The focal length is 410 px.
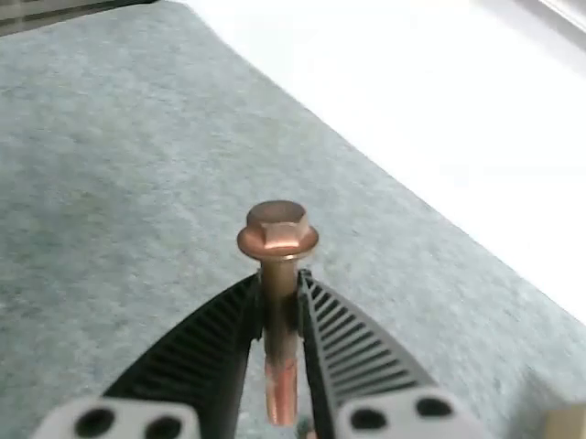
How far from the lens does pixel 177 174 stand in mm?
422

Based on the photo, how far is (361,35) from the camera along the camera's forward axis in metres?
0.47

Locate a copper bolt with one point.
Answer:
(276,240)

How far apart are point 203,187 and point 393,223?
0.22 m

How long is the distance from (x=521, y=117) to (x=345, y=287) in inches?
9.83

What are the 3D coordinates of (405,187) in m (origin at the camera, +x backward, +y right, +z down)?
(-0.530, 0.143, -0.043)

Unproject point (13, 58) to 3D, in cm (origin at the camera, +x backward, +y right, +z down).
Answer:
(-44.0, -29.9, -17.3)

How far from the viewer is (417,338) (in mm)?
397

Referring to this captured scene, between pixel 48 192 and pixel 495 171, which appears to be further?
pixel 495 171

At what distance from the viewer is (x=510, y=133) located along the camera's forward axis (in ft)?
1.43

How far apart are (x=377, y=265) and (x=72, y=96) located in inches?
14.49

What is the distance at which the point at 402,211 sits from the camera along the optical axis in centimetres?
49.9

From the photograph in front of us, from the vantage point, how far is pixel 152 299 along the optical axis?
335 millimetres

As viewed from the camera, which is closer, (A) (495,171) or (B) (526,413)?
(B) (526,413)

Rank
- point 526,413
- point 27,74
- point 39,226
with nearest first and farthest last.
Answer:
point 39,226, point 526,413, point 27,74

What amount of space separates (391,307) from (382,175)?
0.616 ft

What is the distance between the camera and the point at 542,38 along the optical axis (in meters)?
0.38

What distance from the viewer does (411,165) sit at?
20.52 inches
